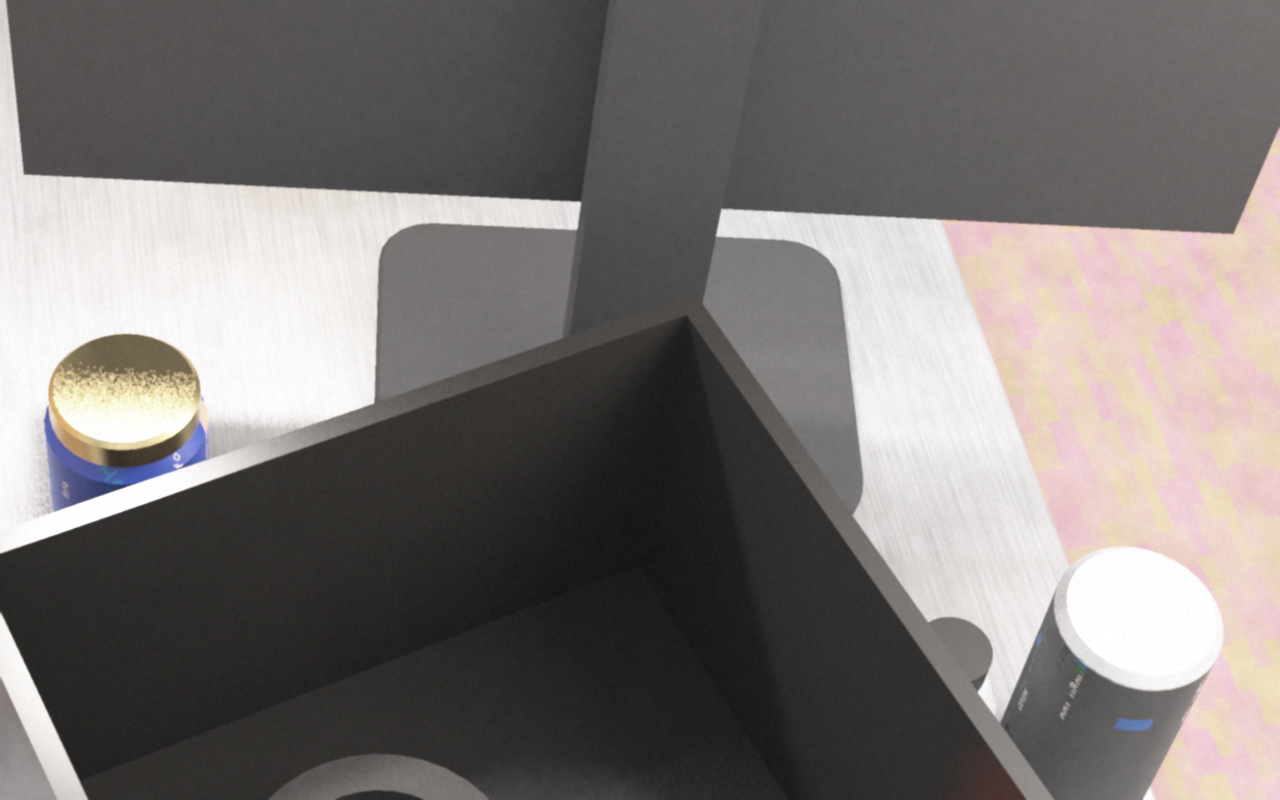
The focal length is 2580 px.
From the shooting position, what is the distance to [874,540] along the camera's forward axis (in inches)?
45.29

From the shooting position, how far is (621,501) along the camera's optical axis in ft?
3.528

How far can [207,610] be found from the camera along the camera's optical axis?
3.218 feet

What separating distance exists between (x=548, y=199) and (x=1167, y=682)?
12.87 inches

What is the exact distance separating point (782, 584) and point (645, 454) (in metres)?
0.095

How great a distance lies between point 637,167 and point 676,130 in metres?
0.026

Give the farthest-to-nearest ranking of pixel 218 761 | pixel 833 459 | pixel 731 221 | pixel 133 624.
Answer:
1. pixel 731 221
2. pixel 833 459
3. pixel 218 761
4. pixel 133 624

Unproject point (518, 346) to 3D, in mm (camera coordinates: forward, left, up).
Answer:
(1185, 56, 25)

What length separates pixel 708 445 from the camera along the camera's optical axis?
3.332ft

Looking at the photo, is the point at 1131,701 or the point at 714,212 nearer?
the point at 1131,701

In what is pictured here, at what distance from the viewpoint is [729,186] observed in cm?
108.9

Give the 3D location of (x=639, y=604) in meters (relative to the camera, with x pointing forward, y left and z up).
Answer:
(1.110, 0.000, -0.088)

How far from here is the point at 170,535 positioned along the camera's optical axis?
3.059 ft

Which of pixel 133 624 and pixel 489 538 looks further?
pixel 489 538

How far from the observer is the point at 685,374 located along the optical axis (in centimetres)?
101.3

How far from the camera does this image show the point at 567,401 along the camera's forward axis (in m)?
0.998

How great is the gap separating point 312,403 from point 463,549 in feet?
0.510
